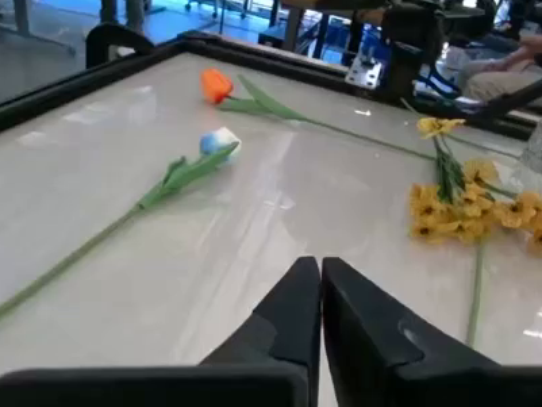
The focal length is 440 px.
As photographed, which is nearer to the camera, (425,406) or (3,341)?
(425,406)

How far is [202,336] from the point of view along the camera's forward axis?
265mm

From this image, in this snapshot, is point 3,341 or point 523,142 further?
point 523,142

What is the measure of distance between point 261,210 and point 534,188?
13.16 inches

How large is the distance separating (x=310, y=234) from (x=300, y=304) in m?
0.298

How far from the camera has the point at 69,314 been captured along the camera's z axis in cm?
26.1

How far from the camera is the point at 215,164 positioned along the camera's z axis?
0.412m

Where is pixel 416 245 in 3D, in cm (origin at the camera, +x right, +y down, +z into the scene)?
(13.0, 3.7, 38.9)

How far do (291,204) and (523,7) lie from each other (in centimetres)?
198.7

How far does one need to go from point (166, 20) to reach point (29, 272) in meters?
4.401

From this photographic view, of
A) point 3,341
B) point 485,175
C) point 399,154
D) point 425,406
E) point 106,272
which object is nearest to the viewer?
point 425,406

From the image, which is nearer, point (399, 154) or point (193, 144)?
point (193, 144)

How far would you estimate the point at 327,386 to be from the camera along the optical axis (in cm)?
24.8

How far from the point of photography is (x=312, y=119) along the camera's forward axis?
603mm

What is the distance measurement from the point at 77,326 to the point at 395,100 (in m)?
0.598

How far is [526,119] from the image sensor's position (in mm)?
691

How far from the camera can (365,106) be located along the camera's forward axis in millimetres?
690

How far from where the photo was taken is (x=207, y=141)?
1.390ft

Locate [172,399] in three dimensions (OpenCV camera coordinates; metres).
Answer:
(-0.008, 0.016, 0.036)

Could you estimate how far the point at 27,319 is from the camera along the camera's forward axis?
0.831 ft

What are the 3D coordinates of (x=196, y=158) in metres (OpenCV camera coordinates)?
(-0.076, -0.046, 0.451)

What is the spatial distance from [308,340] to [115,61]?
0.618m

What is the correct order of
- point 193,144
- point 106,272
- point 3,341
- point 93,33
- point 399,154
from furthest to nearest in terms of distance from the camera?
point 93,33, point 399,154, point 193,144, point 106,272, point 3,341
